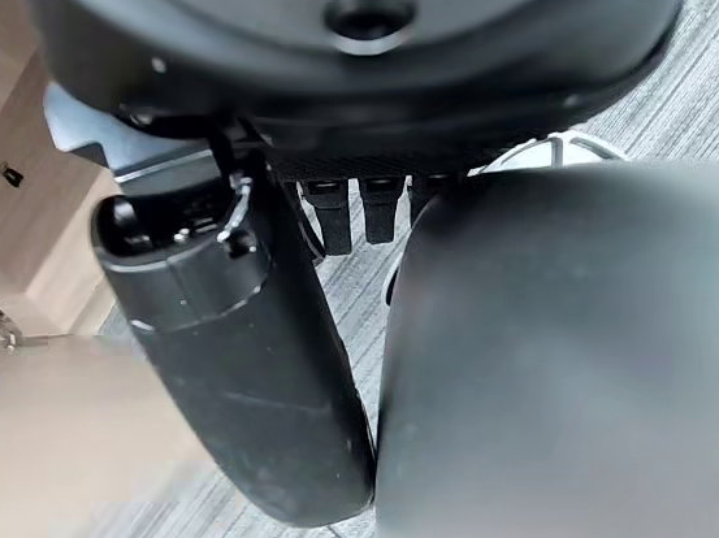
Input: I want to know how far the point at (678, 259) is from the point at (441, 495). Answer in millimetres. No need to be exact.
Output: 49 mm
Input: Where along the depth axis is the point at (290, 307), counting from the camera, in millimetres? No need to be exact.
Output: 64 mm
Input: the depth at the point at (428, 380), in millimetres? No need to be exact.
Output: 73 mm
